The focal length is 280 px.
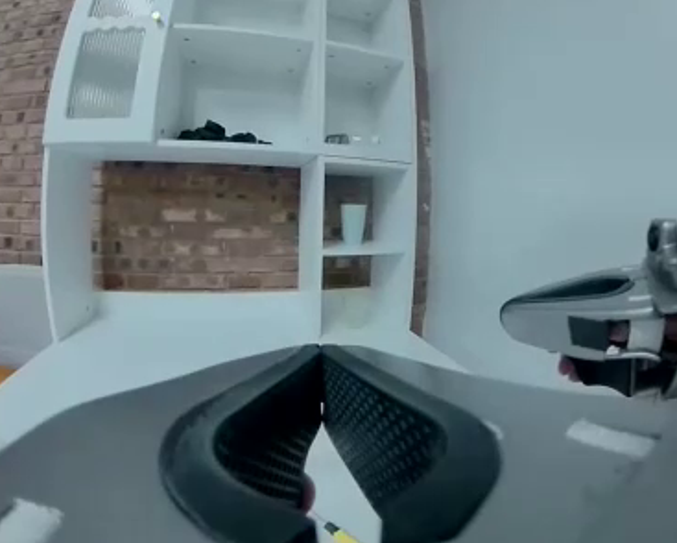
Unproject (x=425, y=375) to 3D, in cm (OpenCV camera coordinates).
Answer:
(2.8, 3.4, 8.9)

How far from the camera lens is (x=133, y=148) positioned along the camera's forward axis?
21.88 inches

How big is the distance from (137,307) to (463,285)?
46.72 inches

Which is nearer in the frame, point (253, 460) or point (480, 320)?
point (253, 460)

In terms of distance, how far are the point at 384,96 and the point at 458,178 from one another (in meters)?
0.45

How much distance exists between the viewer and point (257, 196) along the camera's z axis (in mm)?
934

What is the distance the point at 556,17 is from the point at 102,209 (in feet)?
5.31

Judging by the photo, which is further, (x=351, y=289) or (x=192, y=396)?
(x=351, y=289)

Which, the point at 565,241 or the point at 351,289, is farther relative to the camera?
the point at 351,289

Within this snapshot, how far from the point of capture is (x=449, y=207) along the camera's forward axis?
1.10m

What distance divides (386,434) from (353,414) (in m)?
0.02

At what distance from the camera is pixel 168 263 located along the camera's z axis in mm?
882

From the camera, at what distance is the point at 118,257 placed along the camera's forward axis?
817mm

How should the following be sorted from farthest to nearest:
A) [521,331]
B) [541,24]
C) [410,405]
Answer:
[541,24] → [521,331] → [410,405]

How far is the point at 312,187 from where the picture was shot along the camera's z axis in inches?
29.23

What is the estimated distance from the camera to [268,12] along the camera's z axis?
0.71 metres

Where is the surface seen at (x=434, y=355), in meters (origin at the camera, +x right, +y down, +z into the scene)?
(0.249, 0.225, 0.720)

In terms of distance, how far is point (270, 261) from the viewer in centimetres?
100.1

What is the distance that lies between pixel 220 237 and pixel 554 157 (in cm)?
111.3

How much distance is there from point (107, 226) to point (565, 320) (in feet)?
3.73

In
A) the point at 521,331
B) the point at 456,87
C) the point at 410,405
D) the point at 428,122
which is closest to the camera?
the point at 410,405

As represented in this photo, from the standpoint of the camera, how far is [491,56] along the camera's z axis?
0.75 meters

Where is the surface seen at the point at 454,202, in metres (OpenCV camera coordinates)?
(0.481, -0.271, 1.075)
